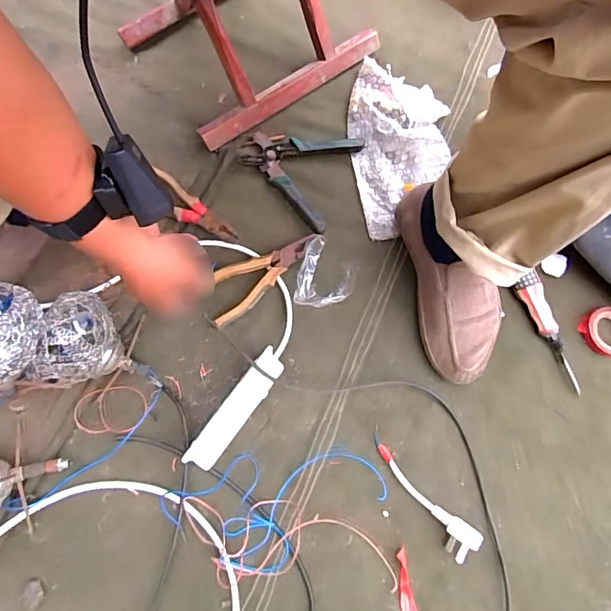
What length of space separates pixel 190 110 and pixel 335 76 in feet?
0.736

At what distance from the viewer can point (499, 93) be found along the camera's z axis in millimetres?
356

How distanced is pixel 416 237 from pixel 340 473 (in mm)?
298

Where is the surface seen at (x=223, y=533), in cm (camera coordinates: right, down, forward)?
(-9.0, 24.7, 54.7)

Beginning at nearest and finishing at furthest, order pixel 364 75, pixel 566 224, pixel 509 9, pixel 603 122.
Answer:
1. pixel 509 9
2. pixel 603 122
3. pixel 566 224
4. pixel 364 75

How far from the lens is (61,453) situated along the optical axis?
563mm

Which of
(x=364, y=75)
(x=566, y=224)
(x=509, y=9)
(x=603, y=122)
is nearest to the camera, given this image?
(x=509, y=9)

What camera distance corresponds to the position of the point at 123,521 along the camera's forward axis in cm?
55.6

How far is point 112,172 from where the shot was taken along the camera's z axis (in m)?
0.336

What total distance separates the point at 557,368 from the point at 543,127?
0.380 meters

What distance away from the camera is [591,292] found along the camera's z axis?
1.994ft

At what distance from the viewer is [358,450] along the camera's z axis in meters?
0.577

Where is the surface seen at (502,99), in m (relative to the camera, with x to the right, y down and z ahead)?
(0.159, -0.167, 0.353)

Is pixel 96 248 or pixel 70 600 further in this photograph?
pixel 70 600

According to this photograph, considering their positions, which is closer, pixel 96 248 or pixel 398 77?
pixel 96 248

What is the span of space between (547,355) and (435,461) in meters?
0.197

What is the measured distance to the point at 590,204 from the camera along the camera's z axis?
349 mm

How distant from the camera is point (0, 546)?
53.9cm

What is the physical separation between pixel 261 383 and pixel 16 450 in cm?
29.6

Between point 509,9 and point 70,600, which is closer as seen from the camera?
point 509,9

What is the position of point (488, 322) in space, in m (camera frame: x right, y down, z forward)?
(0.225, 0.017, 0.572)

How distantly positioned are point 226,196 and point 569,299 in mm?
481

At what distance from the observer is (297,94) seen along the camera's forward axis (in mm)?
650
